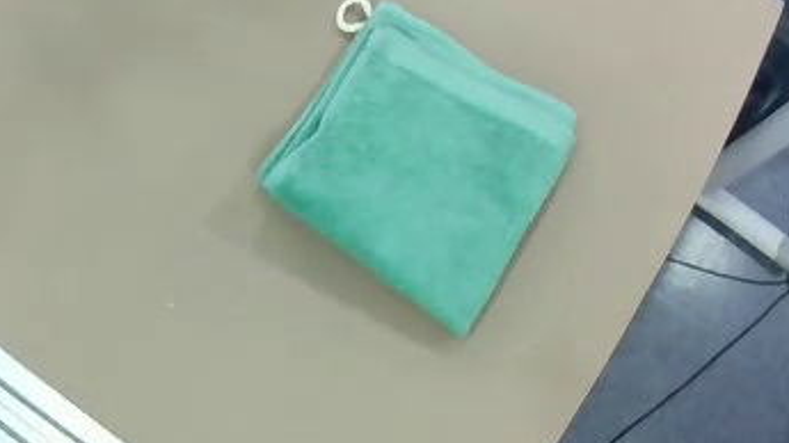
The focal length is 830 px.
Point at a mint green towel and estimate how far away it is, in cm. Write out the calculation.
Location: (424, 160)
Endpoints: (325, 86), (526, 230)
Span in pixels = sqrt((526 - 325)^2 + (230 - 86)^2) = 247 px
Physical span: about 17.1 cm
Distance from the camera = focal length * physical span / span in pixels = 830 * 17.1 / 247 = 57.5 cm
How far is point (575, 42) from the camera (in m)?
0.60
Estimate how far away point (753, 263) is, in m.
1.46
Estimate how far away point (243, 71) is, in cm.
59.6
